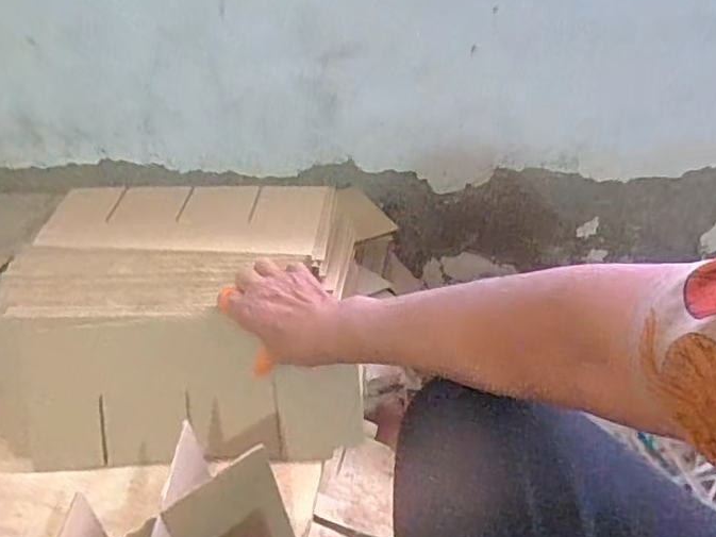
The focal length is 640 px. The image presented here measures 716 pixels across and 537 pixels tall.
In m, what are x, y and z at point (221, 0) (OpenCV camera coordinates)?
(-0.161, -0.317, 0.765)

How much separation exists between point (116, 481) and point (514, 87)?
606mm

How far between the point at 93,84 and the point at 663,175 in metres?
0.789

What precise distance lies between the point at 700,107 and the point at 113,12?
725 mm

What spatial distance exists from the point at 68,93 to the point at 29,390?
44.2cm

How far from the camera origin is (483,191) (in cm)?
93.5

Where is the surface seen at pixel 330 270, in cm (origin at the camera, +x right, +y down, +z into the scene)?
(-2.9, 0.2, 67.1)

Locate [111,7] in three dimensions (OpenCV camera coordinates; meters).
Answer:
(-0.294, -0.311, 0.777)

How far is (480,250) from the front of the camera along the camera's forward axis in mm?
994

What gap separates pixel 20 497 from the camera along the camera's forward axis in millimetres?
584

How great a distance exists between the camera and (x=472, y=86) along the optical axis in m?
0.794

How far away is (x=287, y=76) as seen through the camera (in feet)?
2.688

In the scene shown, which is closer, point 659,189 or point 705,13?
point 705,13

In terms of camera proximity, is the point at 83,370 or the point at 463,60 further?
the point at 463,60

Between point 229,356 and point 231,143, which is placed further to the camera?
point 231,143

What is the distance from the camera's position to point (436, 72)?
0.780 metres

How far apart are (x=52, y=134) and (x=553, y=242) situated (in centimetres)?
75.1

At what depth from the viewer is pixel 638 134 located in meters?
0.816

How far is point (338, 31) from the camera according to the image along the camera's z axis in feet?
2.544

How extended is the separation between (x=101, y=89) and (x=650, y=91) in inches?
27.17

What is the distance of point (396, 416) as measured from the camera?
0.787 metres

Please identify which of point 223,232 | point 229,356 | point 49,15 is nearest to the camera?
point 229,356

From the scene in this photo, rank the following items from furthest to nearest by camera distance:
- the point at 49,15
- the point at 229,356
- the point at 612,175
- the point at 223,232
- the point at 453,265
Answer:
the point at 453,265
the point at 612,175
the point at 49,15
the point at 223,232
the point at 229,356
